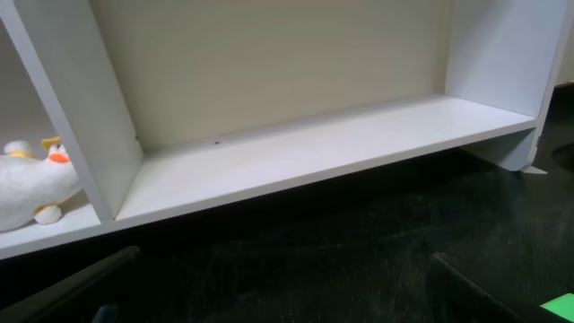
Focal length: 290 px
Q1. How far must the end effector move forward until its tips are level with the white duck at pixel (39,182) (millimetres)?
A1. 151 millimetres

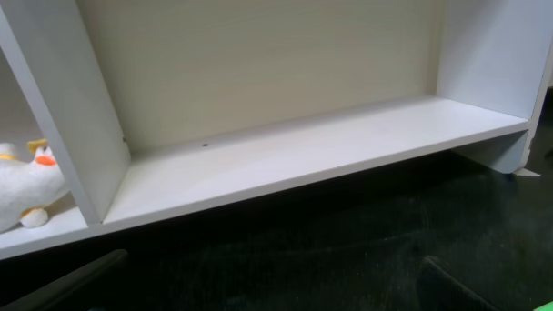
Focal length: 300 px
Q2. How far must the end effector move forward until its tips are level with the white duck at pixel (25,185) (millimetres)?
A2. 151 millimetres

